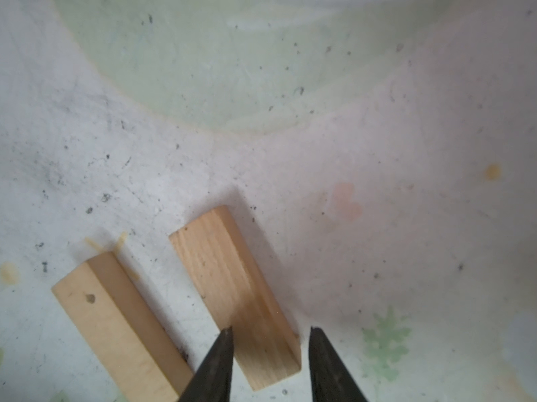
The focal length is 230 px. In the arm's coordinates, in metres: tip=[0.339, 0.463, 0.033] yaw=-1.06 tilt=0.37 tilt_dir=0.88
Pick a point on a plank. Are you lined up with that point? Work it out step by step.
Plank: at (220, 265)
Spot straight below the gripper: (268, 339)
Offset right in the picture ~ -0.020 m
Offset up in the picture ~ 0.030 m
Picture right, in the arm's axes = (cos(yaw), sin(yaw)) = (cos(-1.06), sin(-1.06)) = (0.489, -0.872)
Picture up, in the arm's axes = (-sin(yaw), cos(yaw)) = (0.872, 0.489)
Move = offset right * picture right + offset up * picture up = -0.020 * (0.489, -0.872) + 0.030 * (0.872, 0.489) = (0.016, 0.032) m
Target = tip + move = (0.339, 0.463) + (0.016, 0.032) = (0.355, 0.495) m
Length of the move = sqrt(0.016**2 + 0.032**2) = 0.036 m
Lined up (within 0.02 m)? 0.036 >= 0.02, so no
